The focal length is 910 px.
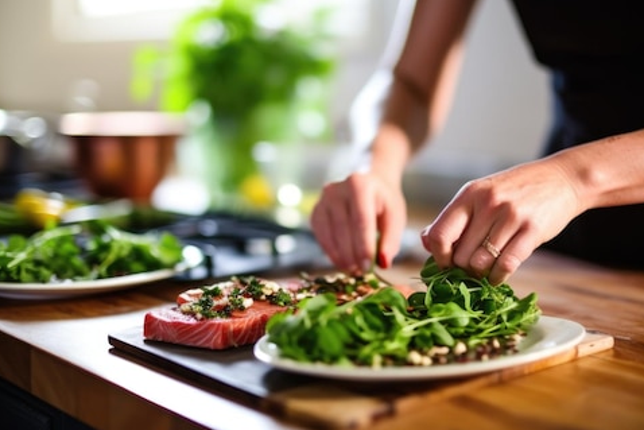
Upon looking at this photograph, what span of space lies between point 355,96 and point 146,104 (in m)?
0.94

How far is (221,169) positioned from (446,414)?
56.2 inches

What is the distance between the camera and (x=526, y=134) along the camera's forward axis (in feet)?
6.82

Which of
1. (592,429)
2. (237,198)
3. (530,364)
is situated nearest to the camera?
(592,429)

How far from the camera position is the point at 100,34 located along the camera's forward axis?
3.35 m

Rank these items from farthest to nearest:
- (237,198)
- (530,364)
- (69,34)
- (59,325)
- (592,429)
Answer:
(69,34) → (237,198) → (59,325) → (530,364) → (592,429)

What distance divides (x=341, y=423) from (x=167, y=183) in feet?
7.22

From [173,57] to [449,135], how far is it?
2.30ft

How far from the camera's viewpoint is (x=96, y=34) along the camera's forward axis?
337 centimetres

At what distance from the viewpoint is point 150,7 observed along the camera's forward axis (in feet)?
11.0

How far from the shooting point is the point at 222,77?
205 centimetres

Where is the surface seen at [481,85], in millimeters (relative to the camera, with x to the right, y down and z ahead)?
(382, -309, 2161)

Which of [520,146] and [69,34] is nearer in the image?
[520,146]

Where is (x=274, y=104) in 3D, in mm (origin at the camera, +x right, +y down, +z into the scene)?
(-109, -251, 2058)

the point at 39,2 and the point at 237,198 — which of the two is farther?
the point at 39,2

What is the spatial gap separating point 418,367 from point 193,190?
6.31 feet

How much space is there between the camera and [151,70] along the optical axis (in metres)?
2.63

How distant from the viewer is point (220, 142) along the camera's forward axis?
2.06 meters

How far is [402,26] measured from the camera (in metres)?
1.53

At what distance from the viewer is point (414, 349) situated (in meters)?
0.79

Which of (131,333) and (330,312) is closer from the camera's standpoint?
(330,312)

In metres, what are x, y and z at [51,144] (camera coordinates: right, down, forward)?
(-0.87, -0.23, 2.94)

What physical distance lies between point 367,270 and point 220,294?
0.77 feet
